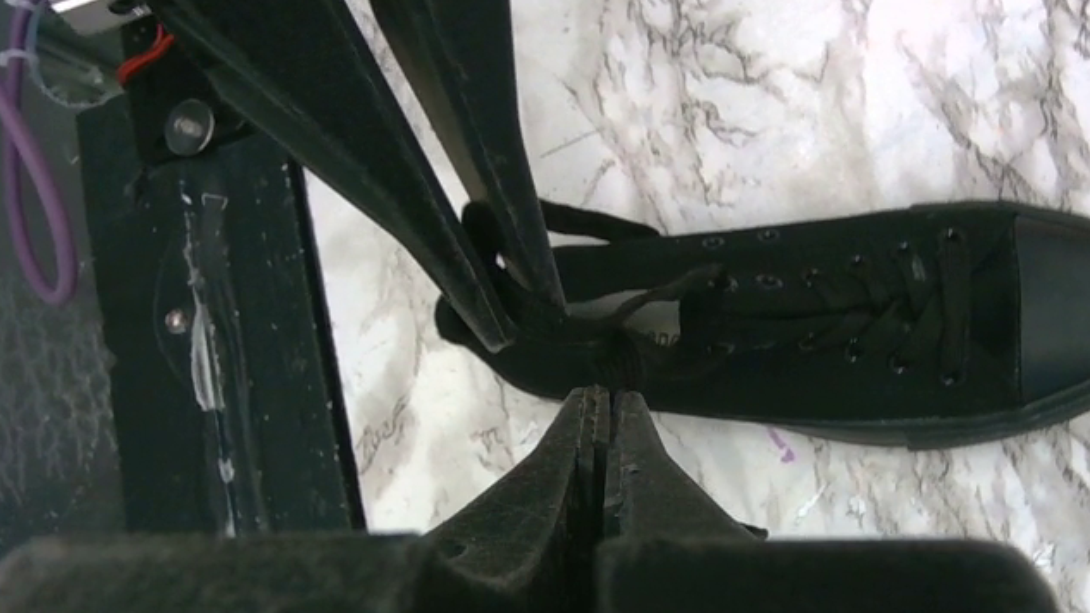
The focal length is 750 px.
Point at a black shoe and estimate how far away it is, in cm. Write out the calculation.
Location: (942, 324)
Opposite edges: (802, 225), (803, 431)
Size in the image = √((803 − 802)² + (431 − 225)²) = 206 px
Actual size ≈ 7.5 cm
Depth = focal length × actual size ÷ size in the image = 750 × 7.5 ÷ 206 = 27.3 cm
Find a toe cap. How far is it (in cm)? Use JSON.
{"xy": [1089, 288], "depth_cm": 24.3}
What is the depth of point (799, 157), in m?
0.315
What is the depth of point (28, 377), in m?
0.399
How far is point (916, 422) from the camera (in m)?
0.262
